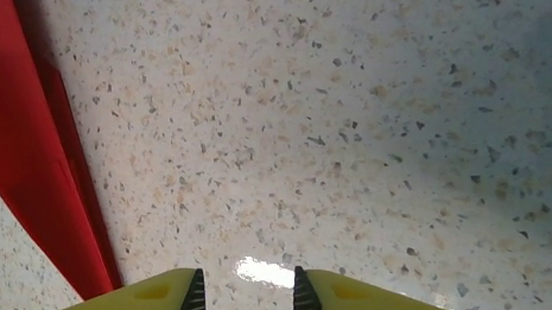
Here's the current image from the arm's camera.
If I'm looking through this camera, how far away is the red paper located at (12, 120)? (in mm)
It's 207 mm away.
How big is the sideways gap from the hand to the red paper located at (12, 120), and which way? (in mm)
That's 105 mm left.
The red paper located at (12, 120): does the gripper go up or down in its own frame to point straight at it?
It's down in the gripper's frame.
